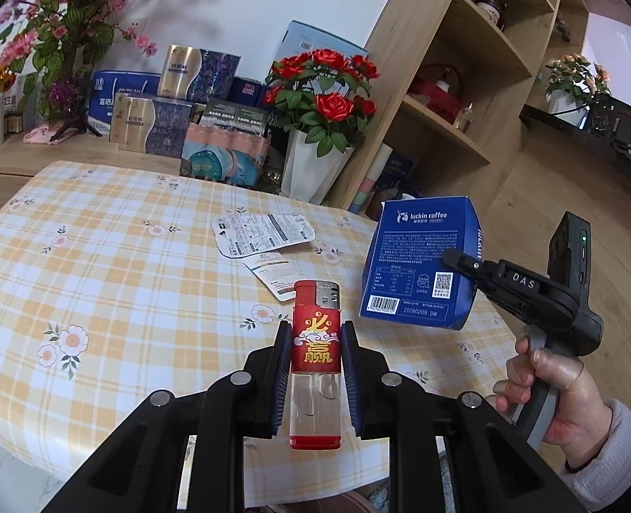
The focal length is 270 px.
<question>From this vantage point, how far off is pixel [295, 189], in millimeters? Format: JSON</question>
<answer>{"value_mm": 693}</answer>
<question>Pixel [328, 373] is how far from pixel [295, 189], in millimeters? Format: JSON</question>
<answer>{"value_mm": 626}</answer>
<question>How do pixel [328, 373] and pixel [481, 133] compare, which is closer to the camera? Format: JSON</question>
<answer>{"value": "pixel [328, 373]"}</answer>
<question>How far is pixel [185, 438] from where the picture was taken, in millimeters? Format: JSON</question>
<answer>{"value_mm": 62}</answer>
<question>pixel [316, 322] vs pixel [408, 225], which is further away
Format: JSON</question>
<answer>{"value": "pixel [408, 225]"}</answer>
<question>What's the depth to pixel [465, 181], in millimeters? Format: JSON</question>
<answer>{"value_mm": 811}</answer>
